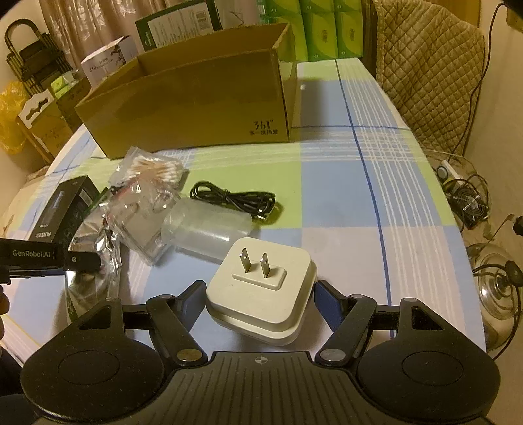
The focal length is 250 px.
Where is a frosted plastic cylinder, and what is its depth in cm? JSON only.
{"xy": [209, 229], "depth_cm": 21.3}
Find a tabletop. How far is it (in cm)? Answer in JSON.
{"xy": [343, 196], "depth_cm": 24.2}
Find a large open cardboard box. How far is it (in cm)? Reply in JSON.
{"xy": [196, 105], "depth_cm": 27.2}
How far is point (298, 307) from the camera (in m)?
0.122
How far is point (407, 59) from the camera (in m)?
0.466
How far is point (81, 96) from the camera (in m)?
0.971
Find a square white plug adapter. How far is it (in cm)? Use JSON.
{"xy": [261, 294], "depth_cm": 12.3}
